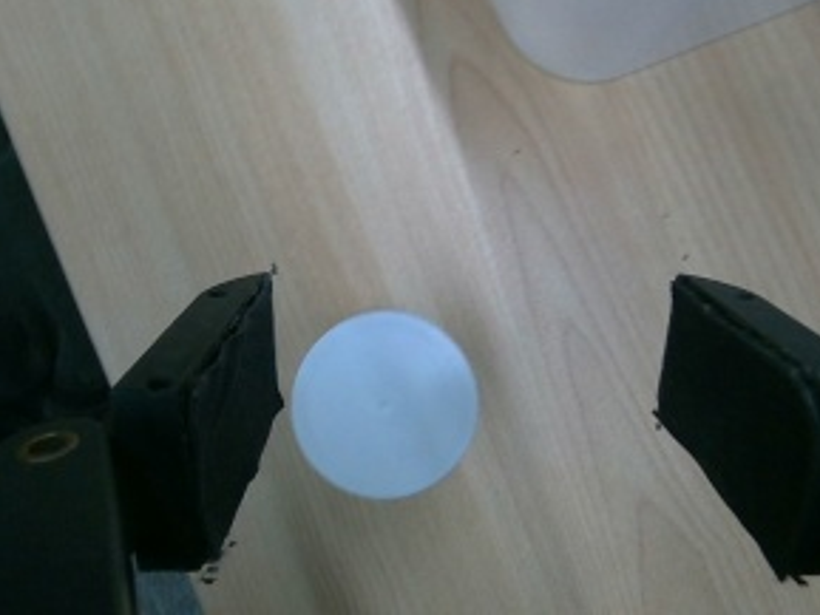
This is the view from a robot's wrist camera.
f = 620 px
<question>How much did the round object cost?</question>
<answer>I can't tell its price from a photo.</answer>
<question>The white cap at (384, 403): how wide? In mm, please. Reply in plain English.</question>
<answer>40 mm wide.</answer>
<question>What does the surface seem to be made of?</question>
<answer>Wood or wood-look laminate</answer>
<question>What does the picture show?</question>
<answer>A pale round disc-like object sits between two dark gripper fingers on a light wood-grain surface, with part of a pale, rounded-corner object at the top.</answer>
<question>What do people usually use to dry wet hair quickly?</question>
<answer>A hair dryer</answer>
